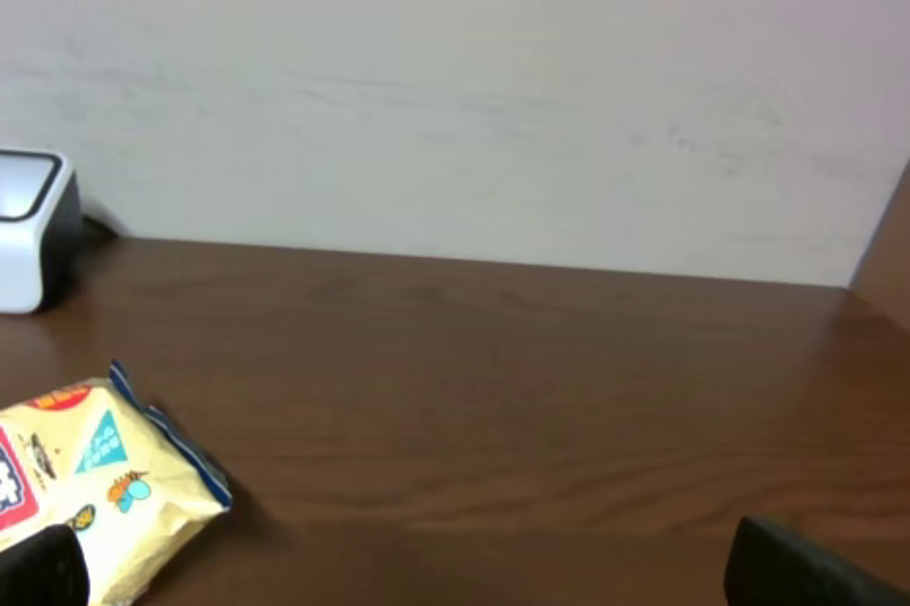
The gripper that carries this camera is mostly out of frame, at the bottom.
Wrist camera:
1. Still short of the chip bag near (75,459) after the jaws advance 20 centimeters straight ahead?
no
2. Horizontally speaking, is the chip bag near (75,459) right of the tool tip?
no
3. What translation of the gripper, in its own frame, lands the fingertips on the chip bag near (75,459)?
left: 13.5 centimeters / down: 8.2 centimeters / forward: 15.1 centimeters
